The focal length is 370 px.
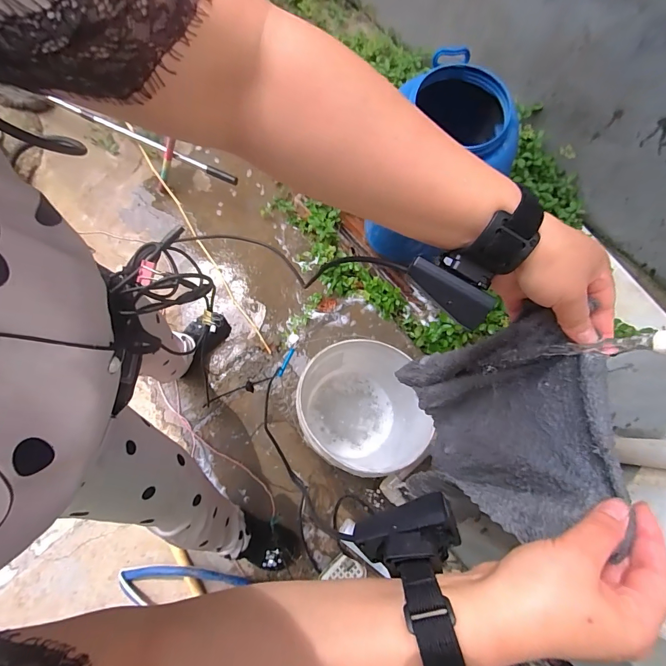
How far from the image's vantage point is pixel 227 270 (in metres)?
1.339

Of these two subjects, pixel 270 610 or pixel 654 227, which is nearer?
pixel 270 610

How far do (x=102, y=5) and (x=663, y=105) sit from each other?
140.7 cm

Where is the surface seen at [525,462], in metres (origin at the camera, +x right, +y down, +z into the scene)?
(0.171, 0.116, 0.333)

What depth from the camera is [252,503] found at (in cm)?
107.6

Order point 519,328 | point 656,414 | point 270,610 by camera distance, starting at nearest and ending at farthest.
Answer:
point 270,610
point 519,328
point 656,414

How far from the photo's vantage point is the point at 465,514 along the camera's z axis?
0.538 m

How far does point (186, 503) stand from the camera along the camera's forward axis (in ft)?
2.113

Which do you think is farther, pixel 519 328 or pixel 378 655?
pixel 519 328

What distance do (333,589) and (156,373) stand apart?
0.815 metres

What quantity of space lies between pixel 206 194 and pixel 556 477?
1455 millimetres

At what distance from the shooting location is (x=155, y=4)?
0.171 metres

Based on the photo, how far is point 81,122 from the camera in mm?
1419

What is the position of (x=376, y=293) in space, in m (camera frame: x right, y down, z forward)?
(0.144, -0.130, 1.252)

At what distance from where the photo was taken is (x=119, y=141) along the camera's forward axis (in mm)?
1464

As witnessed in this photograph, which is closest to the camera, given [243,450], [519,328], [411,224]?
[411,224]

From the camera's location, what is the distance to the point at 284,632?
8.24 inches

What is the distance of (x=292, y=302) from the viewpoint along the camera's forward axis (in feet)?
4.324

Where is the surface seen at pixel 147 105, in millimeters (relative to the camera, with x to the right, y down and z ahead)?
(-102, -125, 205)

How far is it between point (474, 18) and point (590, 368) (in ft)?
4.982

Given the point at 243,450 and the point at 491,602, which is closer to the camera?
the point at 491,602

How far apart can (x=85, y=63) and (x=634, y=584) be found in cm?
40.7

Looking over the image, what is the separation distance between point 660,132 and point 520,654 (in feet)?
4.590
